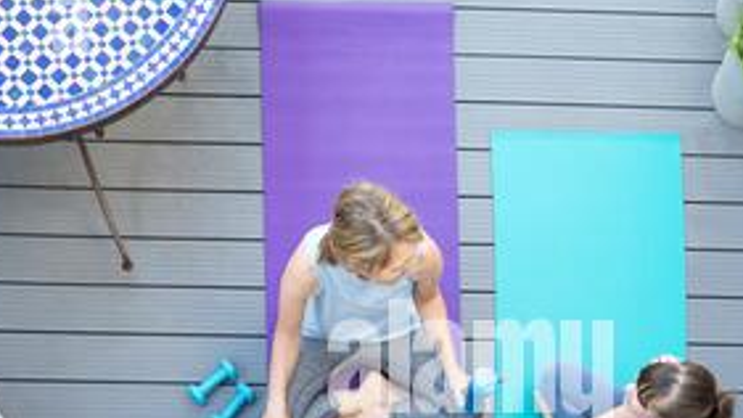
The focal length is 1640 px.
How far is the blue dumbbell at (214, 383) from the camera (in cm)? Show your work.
Edge pixels: (190, 401), (235, 365)
Physical size ≈ 13.8 cm
Apparent size = √((235 - 190)² + (401 - 365)²) = 58 px
Depth = focal length × physical size / apparent size = 1640 × 13.8 / 58 = 390.2 cm
